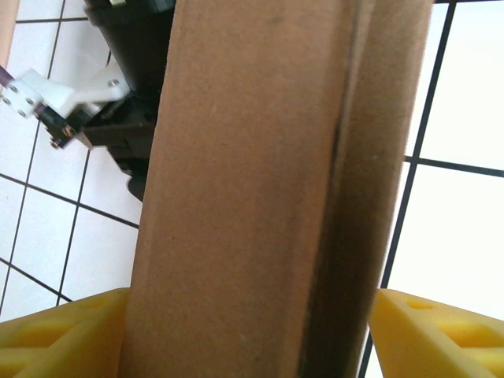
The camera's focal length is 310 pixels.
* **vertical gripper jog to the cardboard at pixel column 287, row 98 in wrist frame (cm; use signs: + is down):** -6.1
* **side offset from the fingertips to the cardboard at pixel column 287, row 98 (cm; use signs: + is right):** 0.6
